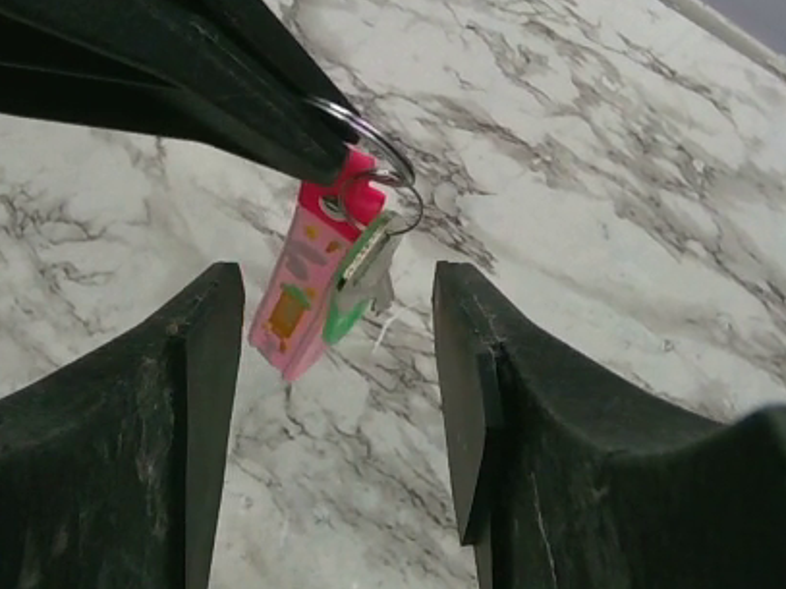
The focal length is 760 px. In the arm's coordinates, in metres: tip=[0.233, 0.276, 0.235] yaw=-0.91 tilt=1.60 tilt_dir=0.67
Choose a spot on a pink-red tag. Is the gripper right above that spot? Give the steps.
Pink-red tag: at (288, 319)
Spot straight below the gripper: (263, 574)
Error right in the picture ≈ -0.006 m (measured parallel to the ground, though from here the point appears right of the landing spot)
Error up in the picture ≈ 0.016 m
Picture right, in the arm's axes = (cos(yaw), sin(yaw)) = (cos(-0.91), sin(-0.91)) = (0.614, -0.790)
Picture up, in the arm's axes = (-sin(yaw), cos(yaw)) = (0.790, 0.614)
Move = error right · picture right + error up · picture up = -0.006 · (0.614, -0.790) + 0.016 · (0.790, 0.614) = (0.009, 0.015) m
New position = tip + move = (0.233, 0.276) + (0.009, 0.015) = (0.242, 0.291) m
Distance to move = √(0.009² + 0.015²) = 0.017 m
Lined up (within 0.02 m)? 0.017 < 0.02, so yes
